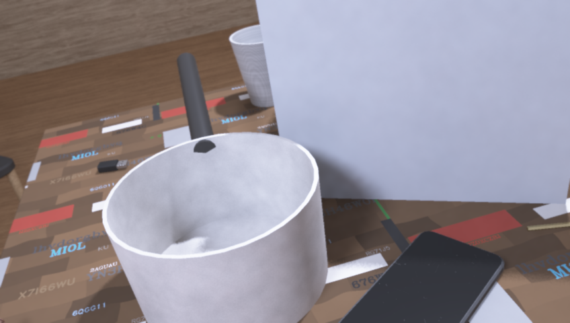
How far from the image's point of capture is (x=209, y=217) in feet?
1.72

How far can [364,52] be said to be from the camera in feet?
1.47

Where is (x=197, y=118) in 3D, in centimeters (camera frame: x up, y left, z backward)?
(4.1, 8.5, -51.0)

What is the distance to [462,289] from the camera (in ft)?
1.31

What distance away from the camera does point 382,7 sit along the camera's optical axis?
42.4 cm

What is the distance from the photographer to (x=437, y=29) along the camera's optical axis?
42.2 centimetres

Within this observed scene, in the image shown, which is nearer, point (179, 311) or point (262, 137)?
point (179, 311)

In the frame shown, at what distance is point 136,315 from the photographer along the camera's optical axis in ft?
1.44

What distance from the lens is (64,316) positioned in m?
0.45

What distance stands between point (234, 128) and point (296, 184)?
25.4 centimetres

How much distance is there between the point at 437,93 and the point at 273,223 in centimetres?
19.4

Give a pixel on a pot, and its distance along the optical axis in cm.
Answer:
[217, 214], 52.4 cm

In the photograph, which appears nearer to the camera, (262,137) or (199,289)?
(199,289)

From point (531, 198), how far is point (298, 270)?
0.24 meters

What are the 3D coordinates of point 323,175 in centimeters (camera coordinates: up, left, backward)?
(-1.4, -3.9, -52.6)

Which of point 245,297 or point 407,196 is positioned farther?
point 407,196

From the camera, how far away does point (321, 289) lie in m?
0.43

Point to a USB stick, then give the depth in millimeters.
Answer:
[111, 165], 650 millimeters

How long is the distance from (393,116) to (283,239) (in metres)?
0.17
